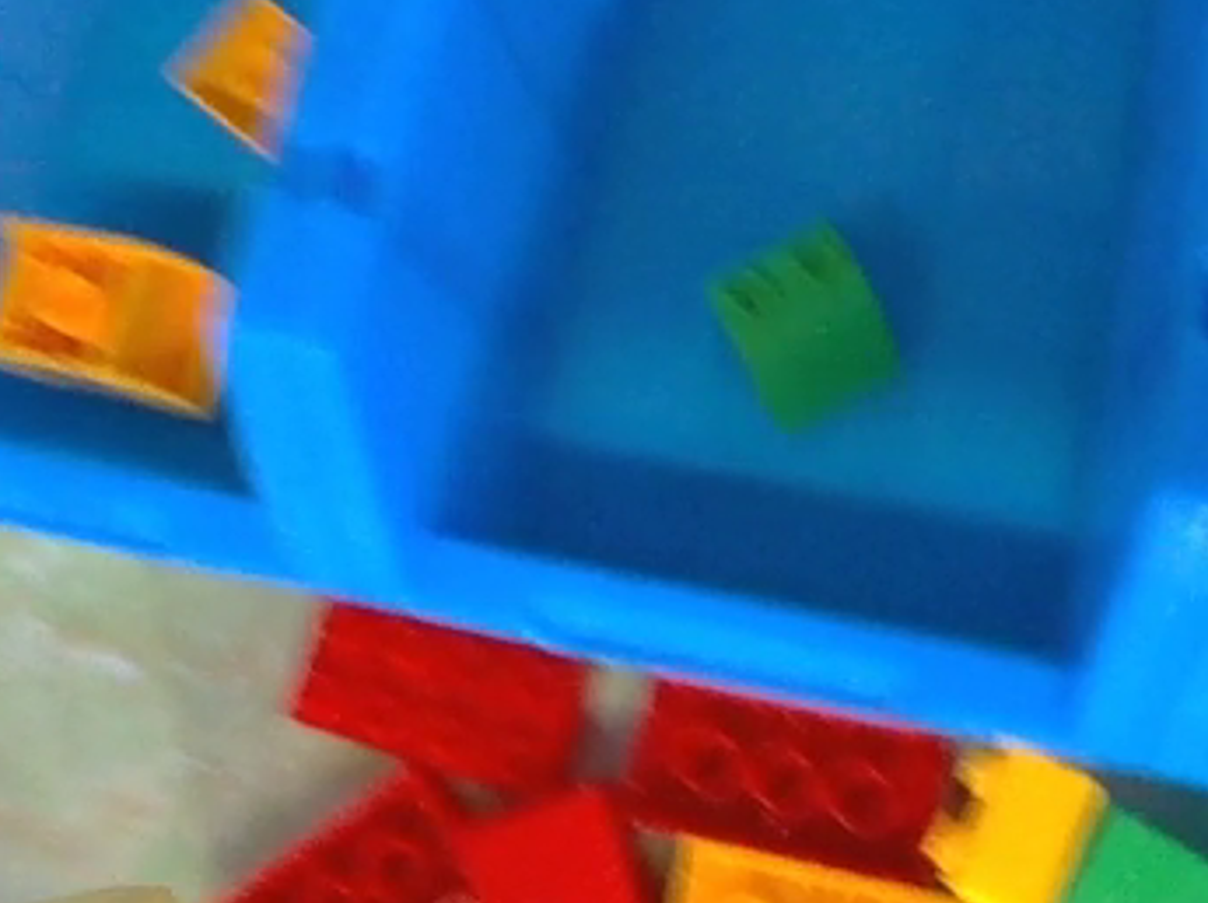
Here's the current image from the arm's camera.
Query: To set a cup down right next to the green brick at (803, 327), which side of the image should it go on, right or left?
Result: right
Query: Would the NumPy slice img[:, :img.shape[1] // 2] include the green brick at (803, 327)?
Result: no
